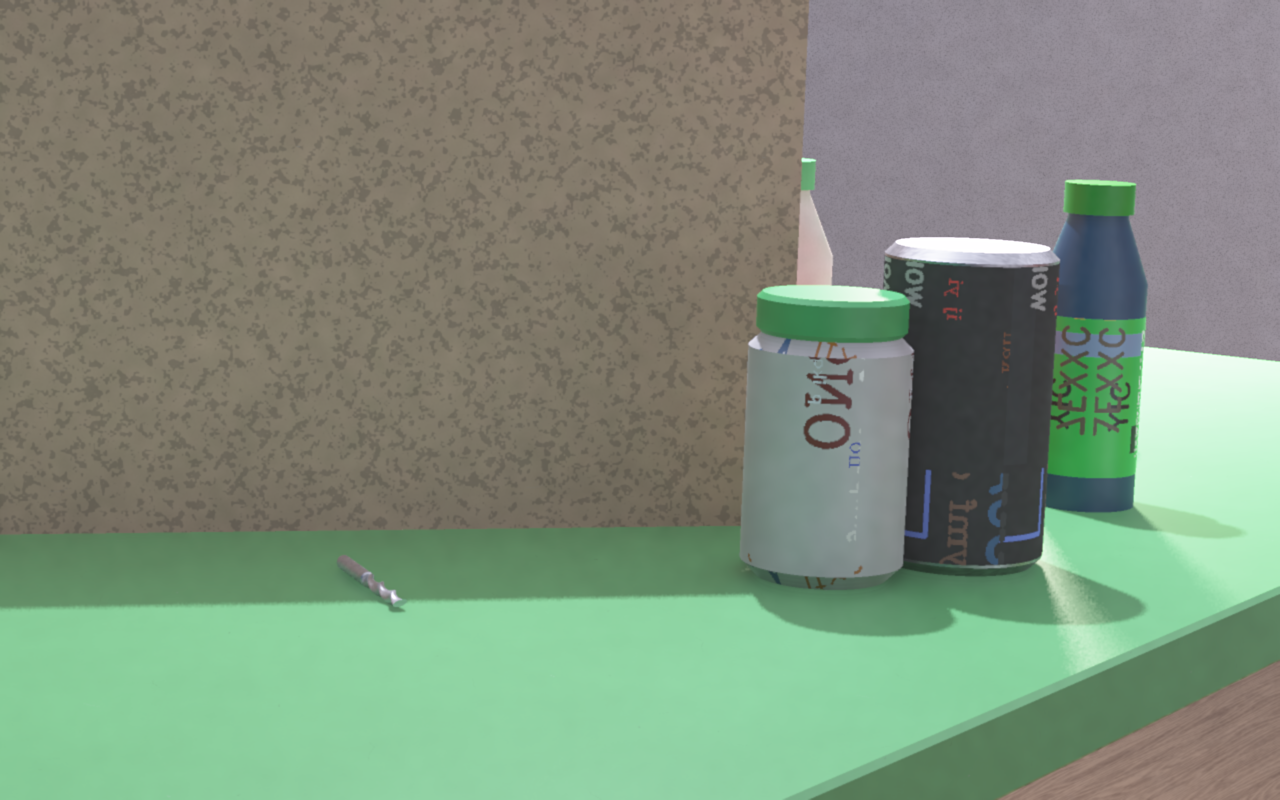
The depth of the jar located at 826,437 is 0.910 meters.
The depth of the can located at 977,400 is 0.942 meters.
The depth of the bottle located at 1097,352 is 1.081 meters.
